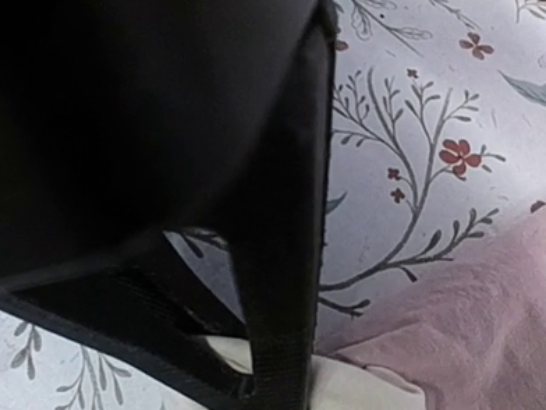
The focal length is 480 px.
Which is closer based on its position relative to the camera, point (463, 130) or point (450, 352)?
point (450, 352)

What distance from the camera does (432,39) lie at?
0.154 m

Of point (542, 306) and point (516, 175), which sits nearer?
point (542, 306)

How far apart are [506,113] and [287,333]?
11.5 centimetres

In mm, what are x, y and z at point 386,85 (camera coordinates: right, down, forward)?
(36, -38, 144)

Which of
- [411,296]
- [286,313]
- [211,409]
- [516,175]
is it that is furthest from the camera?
[516,175]

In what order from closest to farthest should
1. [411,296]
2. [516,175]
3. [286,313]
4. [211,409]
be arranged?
[286,313] < [211,409] < [411,296] < [516,175]

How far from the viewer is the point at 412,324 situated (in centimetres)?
10.4

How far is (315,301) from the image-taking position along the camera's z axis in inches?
2.56

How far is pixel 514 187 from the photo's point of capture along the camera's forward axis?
0.427ft

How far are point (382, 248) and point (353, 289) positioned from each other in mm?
14

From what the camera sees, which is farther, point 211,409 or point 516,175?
point 516,175

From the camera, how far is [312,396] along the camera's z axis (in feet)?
0.300

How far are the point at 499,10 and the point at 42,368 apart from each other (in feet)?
0.649

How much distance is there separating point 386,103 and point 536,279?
0.222 ft

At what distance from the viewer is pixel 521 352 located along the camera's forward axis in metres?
0.100

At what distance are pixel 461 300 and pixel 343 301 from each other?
0.029m

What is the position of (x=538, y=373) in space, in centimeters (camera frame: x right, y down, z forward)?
(6.5, 3.9, 9.8)

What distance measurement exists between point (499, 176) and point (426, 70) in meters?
0.042

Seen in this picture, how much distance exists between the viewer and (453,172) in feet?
0.431

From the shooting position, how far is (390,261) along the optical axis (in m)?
0.120

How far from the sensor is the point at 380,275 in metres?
0.118

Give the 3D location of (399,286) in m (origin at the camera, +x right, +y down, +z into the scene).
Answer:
(0.032, 0.020, 0.117)
